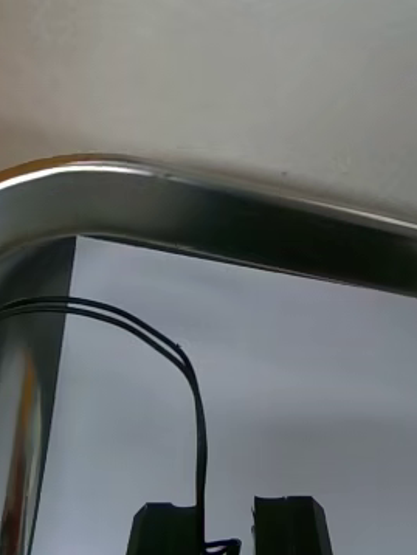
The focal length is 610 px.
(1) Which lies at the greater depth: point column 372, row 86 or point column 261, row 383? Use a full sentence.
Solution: Comparing point column 372, row 86 with point column 261, row 383, the object at greater depth is point column 261, row 383.
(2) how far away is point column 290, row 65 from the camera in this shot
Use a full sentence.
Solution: Point column 290, row 65 is at a depth of 0.11 metres.
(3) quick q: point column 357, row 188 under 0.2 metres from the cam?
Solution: Yes
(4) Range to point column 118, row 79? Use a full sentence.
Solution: Along the camera's viewing axis, point column 118, row 79 is 0.11 metres out.
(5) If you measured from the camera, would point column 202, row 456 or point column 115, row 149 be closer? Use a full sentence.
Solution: Of point column 202, row 456 and point column 115, row 149, the lower depth value goes to point column 115, row 149.
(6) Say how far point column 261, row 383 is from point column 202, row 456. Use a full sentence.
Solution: Going straight from point column 261, row 383 to point column 202, row 456 covers 0.02 metres.
